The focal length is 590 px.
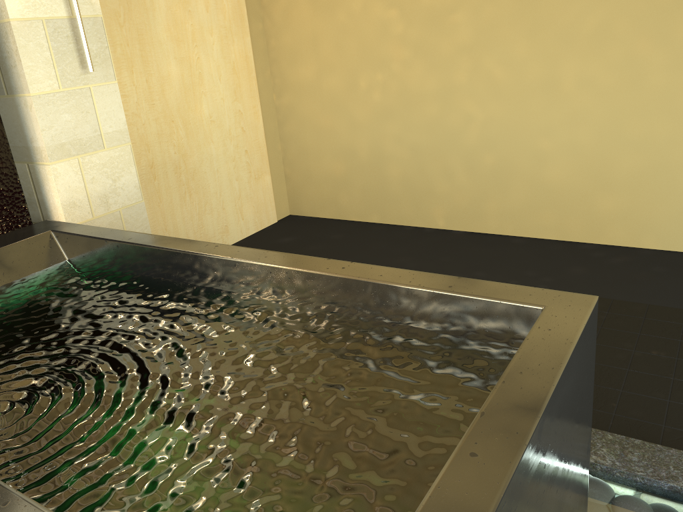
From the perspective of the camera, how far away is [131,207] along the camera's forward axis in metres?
3.10

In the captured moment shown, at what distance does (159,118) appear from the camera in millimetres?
3595

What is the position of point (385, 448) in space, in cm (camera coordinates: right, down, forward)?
(8, 37, 108)

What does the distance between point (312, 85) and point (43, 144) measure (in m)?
2.07

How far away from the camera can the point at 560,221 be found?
11.9 feet

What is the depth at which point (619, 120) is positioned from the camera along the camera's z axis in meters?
3.26

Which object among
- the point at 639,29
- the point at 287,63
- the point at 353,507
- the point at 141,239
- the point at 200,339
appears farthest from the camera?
the point at 287,63

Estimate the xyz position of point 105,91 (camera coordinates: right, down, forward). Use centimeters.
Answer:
(-116, -77, 290)

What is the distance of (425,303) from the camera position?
1.46 m

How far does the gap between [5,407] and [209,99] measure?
2908mm

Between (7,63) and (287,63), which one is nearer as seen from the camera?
(7,63)

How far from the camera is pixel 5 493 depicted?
2.98ft

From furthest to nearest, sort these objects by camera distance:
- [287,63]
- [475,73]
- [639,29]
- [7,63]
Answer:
1. [287,63]
2. [475,73]
3. [639,29]
4. [7,63]

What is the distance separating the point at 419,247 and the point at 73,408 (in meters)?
2.76

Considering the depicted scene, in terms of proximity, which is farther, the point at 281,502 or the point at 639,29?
the point at 639,29

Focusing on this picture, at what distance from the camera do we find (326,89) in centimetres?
421

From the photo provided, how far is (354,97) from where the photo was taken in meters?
4.11

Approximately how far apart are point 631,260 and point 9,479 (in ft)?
10.3

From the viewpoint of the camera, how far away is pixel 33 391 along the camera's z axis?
1.39 m

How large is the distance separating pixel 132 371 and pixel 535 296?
975 millimetres

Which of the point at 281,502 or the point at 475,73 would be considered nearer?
the point at 281,502

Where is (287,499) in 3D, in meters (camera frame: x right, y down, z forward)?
(-0.09, 0.42, 0.99)

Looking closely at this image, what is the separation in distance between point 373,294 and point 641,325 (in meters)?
1.68
